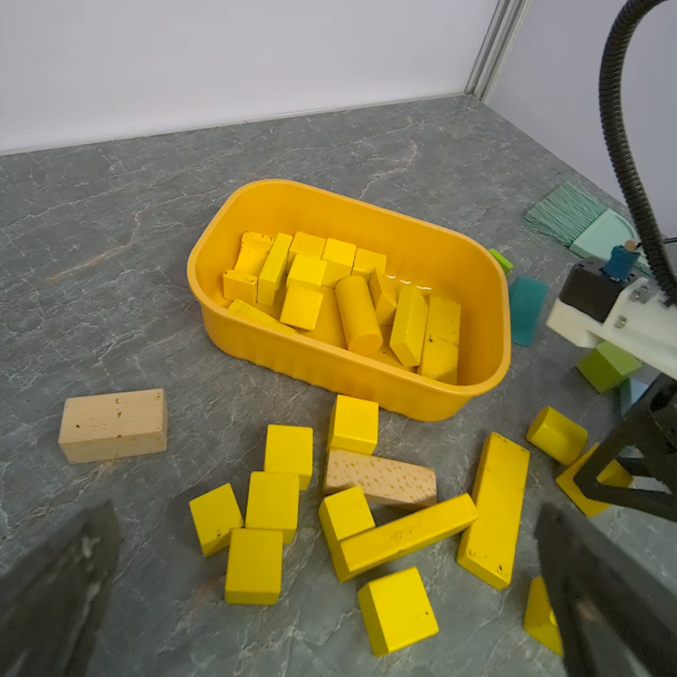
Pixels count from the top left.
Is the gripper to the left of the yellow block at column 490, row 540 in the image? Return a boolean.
True
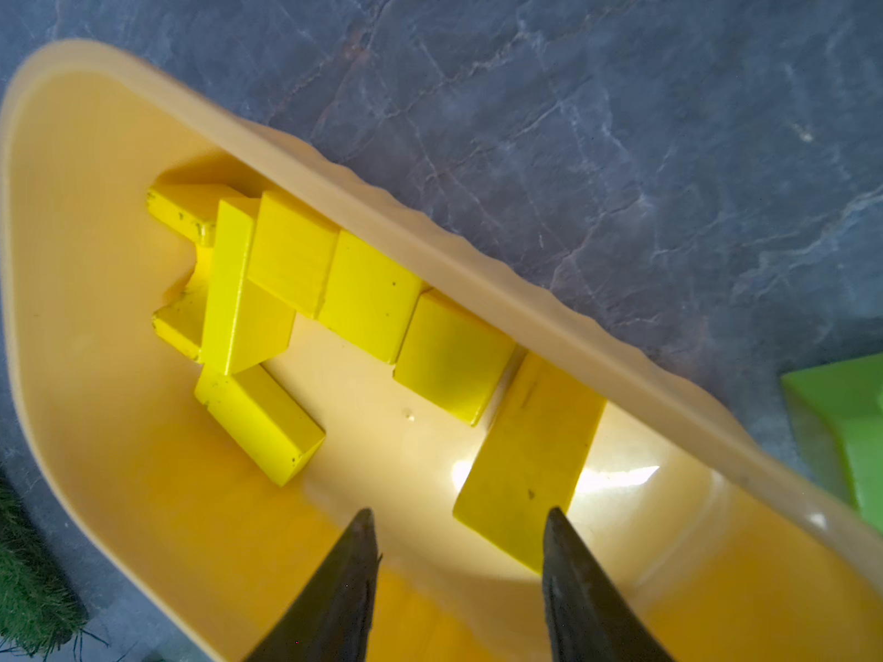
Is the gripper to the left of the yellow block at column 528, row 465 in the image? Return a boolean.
True
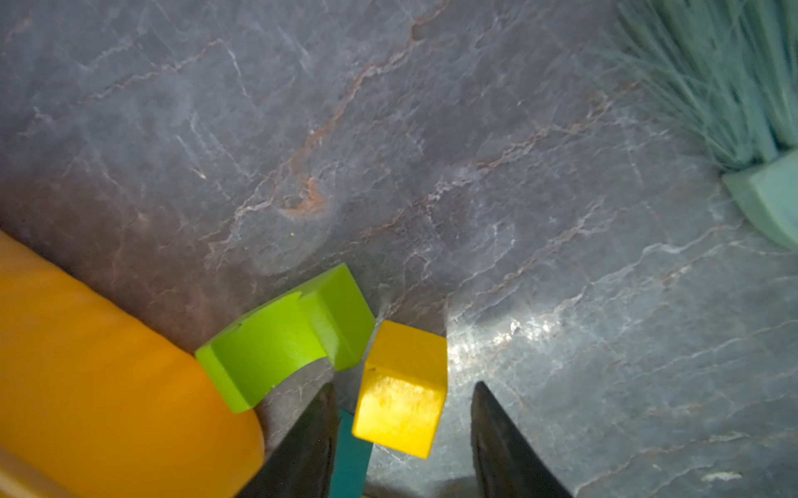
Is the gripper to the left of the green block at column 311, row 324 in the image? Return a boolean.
False
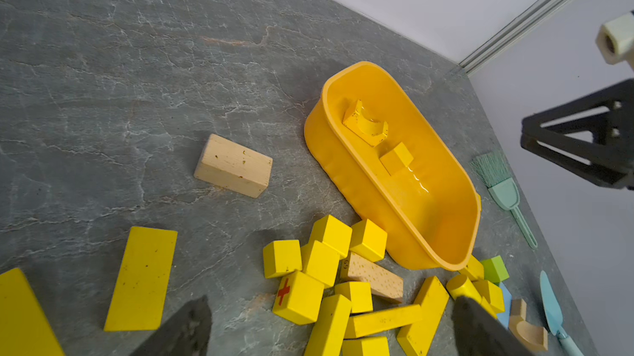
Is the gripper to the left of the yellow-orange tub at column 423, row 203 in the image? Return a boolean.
True
